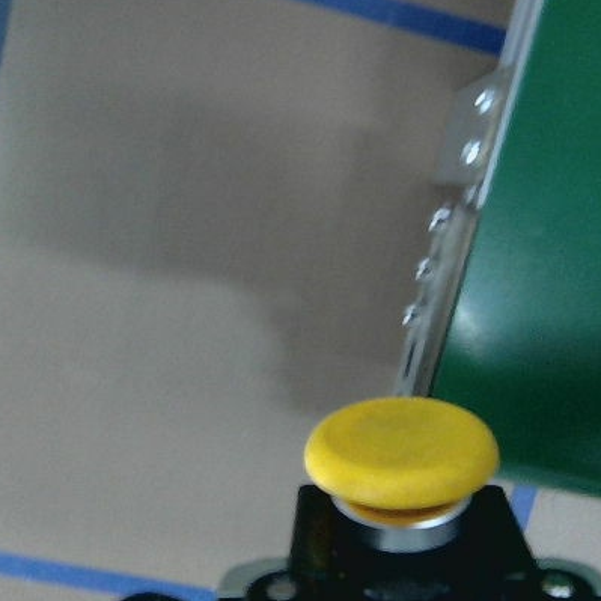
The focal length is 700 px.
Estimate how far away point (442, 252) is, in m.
0.212
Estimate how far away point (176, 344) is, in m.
0.272
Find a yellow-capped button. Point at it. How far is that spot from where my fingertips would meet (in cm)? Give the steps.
Where the fingertips would meet: pixel (407, 521), depth ~ 16.0 cm
Yellow-capped button: pixel (401, 457), depth ~ 14.3 cm
Forward = object depth - fingertip depth = 14.3 - 16.0 = -1.7 cm
Right of the fingertips ~ -0.3 cm
Down from the fingertips ~ -2.0 cm
Distance = sqrt(forward**2 + right**2 + down**2) = sqrt((-1.7)**2 + (-0.3)**2 + (-2.0)**2) = 2.6 cm
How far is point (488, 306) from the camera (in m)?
0.202
